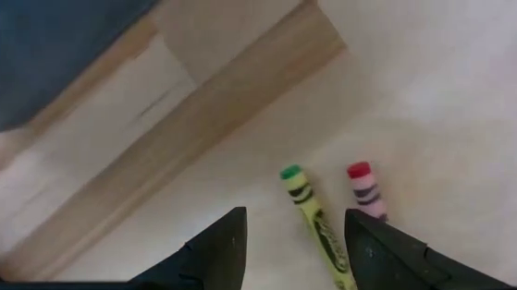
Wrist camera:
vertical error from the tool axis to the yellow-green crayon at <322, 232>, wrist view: Down: 0.4 inches.
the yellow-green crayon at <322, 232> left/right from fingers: Right: 0.4 inches.
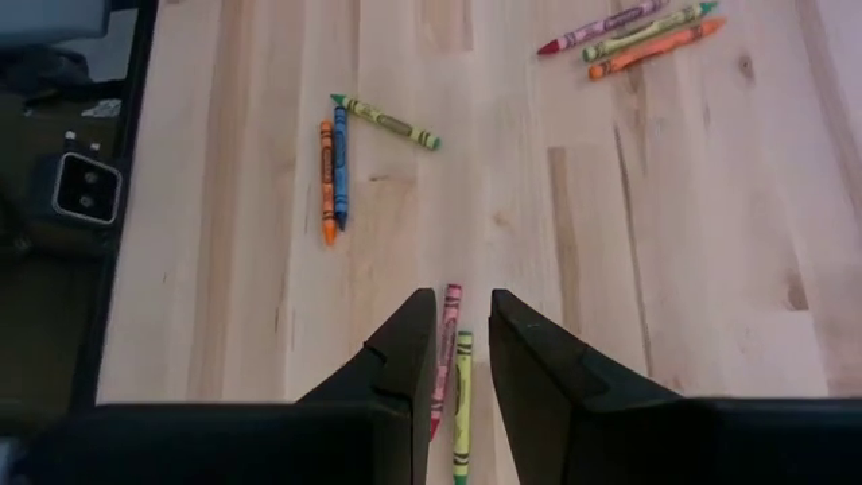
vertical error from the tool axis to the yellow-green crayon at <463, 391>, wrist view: Down: 4.6 inches.
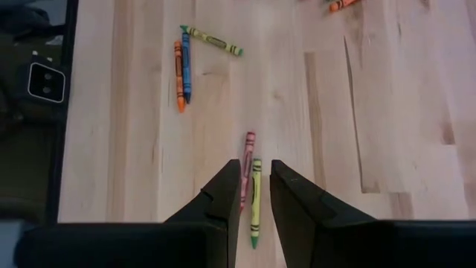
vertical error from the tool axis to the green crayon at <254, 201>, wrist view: Down: 3.9 inches.
